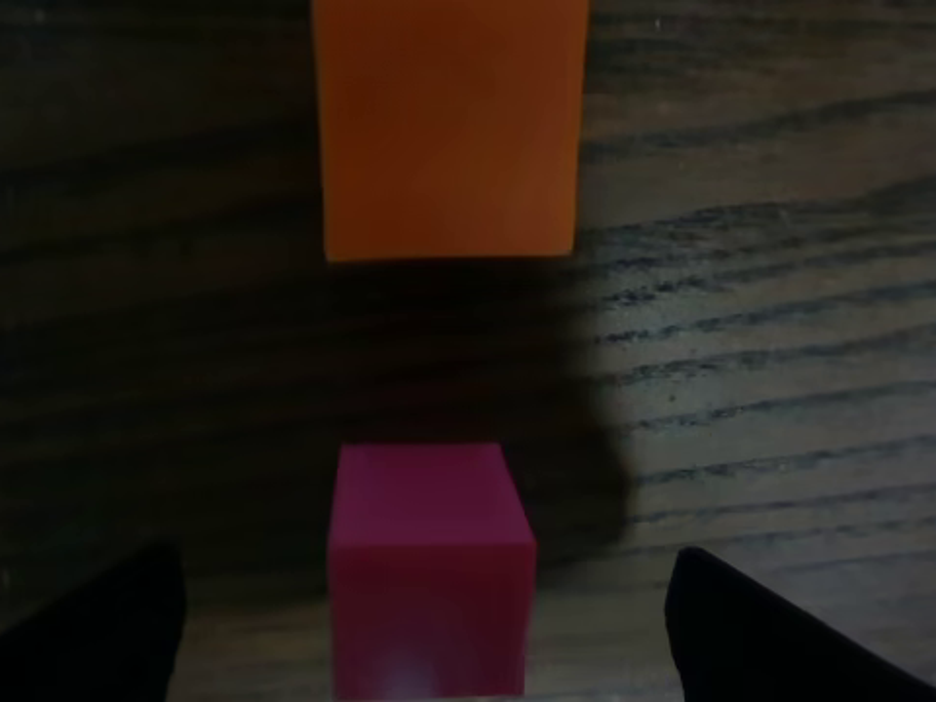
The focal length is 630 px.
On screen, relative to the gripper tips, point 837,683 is lower.
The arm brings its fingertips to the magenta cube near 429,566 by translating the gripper 2 millimeters right, 18 millimeters up and 14 millimeters back.
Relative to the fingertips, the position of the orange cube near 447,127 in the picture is higher.
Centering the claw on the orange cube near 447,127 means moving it 3 millimeters right and 67 millimeters up.
